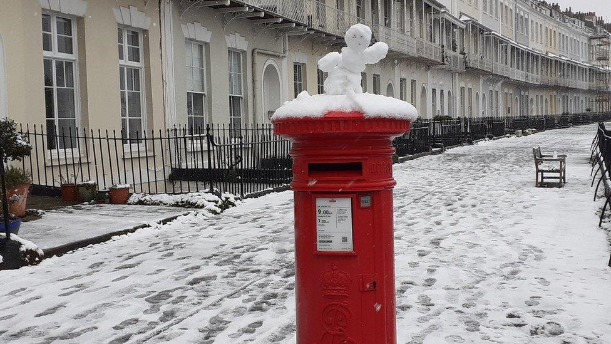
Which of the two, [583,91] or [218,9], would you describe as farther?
[583,91]

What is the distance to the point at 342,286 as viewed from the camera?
9.52 feet

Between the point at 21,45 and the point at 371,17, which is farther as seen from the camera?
the point at 371,17

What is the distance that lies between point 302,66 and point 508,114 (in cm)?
3309

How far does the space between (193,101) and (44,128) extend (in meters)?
4.72

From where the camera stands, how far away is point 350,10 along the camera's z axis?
76.4ft

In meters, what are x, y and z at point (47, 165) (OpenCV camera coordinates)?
(-4.41, -0.11, 10.50)

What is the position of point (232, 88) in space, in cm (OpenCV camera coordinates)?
(-194, -221, 1630)

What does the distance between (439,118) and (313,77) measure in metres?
8.15

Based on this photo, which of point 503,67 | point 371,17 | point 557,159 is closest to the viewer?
point 557,159

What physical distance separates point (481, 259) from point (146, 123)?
28.6 ft

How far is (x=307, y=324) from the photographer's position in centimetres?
302

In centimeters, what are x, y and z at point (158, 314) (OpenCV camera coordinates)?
(-114, 111, 476)

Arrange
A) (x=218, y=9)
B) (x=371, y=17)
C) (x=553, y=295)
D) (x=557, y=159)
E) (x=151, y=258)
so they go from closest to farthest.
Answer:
(x=553, y=295) → (x=151, y=258) → (x=557, y=159) → (x=218, y=9) → (x=371, y=17)

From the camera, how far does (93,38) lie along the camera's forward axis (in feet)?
37.5

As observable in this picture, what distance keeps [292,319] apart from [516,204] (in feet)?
21.3

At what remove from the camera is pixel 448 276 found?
18.6 ft

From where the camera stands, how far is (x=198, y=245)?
7352mm

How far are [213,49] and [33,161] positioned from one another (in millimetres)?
6008

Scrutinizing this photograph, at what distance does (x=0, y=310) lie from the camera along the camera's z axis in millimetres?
4961

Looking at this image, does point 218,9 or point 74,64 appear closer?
point 74,64

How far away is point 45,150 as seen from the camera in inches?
403

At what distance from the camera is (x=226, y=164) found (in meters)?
12.5
